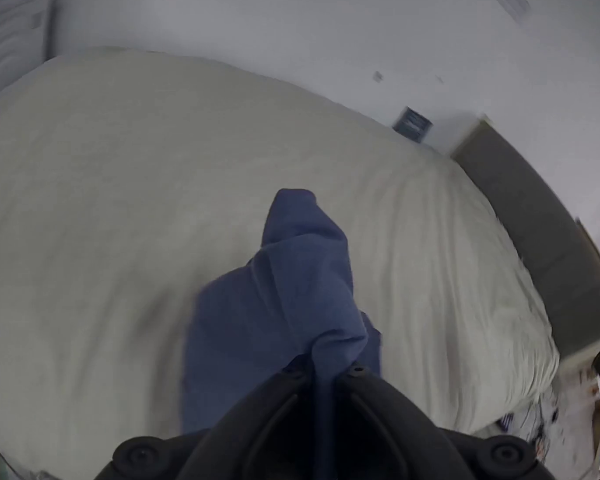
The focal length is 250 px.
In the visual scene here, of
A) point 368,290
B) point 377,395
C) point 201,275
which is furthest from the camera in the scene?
point 368,290

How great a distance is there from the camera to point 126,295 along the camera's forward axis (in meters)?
0.25

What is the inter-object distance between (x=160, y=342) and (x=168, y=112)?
50.1cm

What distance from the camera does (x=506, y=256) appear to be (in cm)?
67.9

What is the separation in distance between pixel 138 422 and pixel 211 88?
0.80 m

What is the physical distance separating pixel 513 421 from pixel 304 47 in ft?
6.70

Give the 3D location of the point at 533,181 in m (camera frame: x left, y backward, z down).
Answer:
(-0.902, -0.667, -0.251)

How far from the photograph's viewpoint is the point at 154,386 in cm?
20.4

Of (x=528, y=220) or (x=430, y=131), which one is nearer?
(x=528, y=220)

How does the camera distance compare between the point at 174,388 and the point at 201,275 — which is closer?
the point at 174,388

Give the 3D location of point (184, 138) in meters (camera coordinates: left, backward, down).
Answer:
(0.235, -0.448, -0.207)

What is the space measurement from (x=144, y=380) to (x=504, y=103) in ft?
5.69

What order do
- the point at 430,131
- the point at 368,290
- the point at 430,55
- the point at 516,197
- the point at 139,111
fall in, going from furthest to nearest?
the point at 430,131, the point at 430,55, the point at 516,197, the point at 139,111, the point at 368,290

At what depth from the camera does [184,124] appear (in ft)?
1.56

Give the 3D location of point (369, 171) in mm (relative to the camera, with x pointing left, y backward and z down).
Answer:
(-187, -647, -190)

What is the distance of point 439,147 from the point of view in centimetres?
121.3

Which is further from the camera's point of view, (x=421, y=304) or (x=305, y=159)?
(x=305, y=159)

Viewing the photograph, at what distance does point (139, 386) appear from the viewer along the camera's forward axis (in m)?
0.20

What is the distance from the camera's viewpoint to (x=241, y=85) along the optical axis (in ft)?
2.40

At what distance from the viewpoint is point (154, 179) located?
1.177ft

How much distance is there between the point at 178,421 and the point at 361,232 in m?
0.42

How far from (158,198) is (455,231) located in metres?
0.74

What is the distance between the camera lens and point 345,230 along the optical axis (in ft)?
1.49
